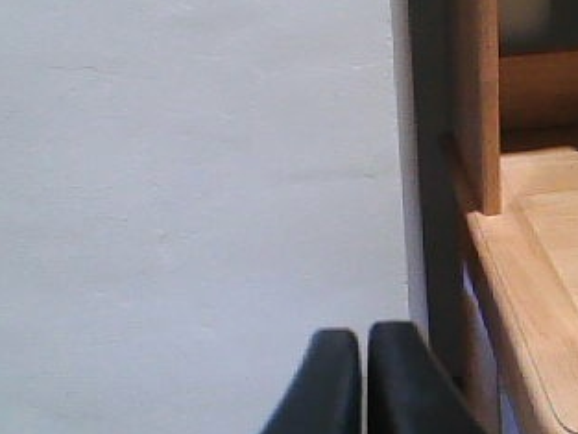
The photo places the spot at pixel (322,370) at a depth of 4.1 inches.
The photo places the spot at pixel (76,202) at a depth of 30.4 inches.
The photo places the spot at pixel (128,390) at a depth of 32.9 inches.
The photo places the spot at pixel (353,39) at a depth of 27.7 inches.
